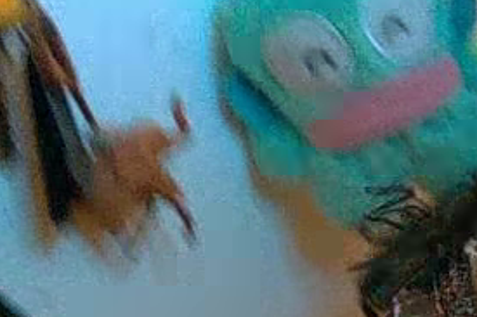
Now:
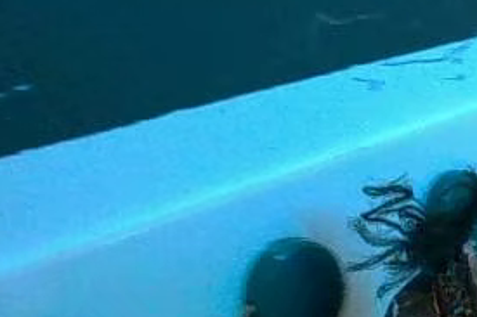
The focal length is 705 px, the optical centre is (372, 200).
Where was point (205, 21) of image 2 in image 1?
out of view
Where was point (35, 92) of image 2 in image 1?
out of view
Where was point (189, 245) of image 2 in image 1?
out of view
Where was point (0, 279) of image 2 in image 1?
out of view
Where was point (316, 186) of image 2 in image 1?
out of view
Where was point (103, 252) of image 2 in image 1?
out of view
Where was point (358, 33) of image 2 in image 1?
out of view
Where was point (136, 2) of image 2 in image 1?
out of view
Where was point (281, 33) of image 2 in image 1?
out of view
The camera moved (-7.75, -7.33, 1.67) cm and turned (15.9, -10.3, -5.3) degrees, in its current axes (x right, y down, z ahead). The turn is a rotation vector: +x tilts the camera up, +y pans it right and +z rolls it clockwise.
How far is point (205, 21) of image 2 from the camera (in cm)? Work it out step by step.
Match in image 1: out of view, so can't triangulate
Depth ≈ 12.2 cm
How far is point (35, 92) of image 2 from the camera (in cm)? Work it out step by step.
Match in image 1: out of view, so can't triangulate
Depth ≈ 10.6 cm
